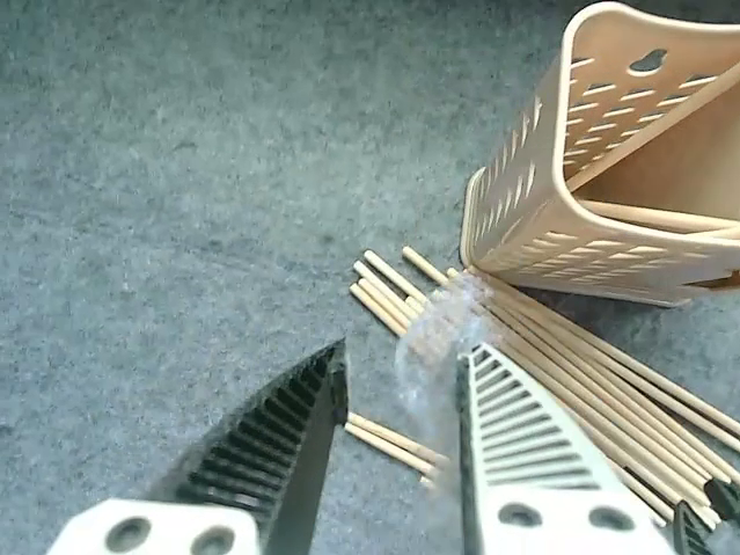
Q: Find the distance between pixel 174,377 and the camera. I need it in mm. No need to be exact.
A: around 306 mm
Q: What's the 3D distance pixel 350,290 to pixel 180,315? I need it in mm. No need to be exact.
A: around 102 mm
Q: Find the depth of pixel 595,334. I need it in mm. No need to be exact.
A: around 310 mm
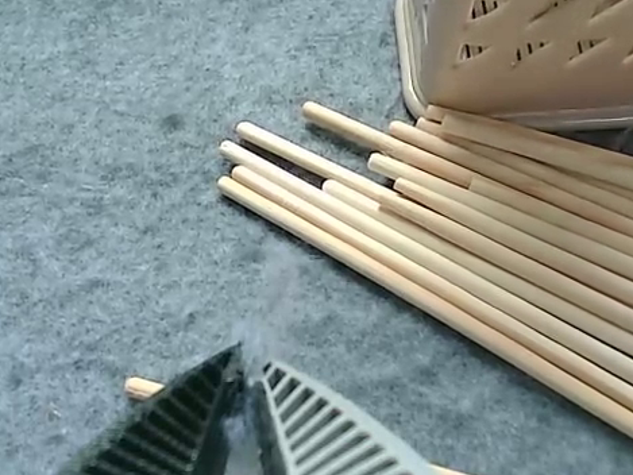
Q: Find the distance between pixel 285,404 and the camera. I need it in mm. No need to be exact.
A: around 115 mm
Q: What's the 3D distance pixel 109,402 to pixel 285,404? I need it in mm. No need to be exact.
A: around 77 mm
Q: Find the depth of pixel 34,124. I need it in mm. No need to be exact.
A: around 215 mm
